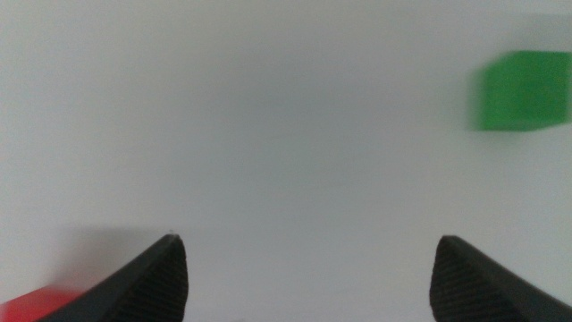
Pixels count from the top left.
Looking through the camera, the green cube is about 28 centimeters away.
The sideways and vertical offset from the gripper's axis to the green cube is 16 centimeters right and 2 centimeters up.
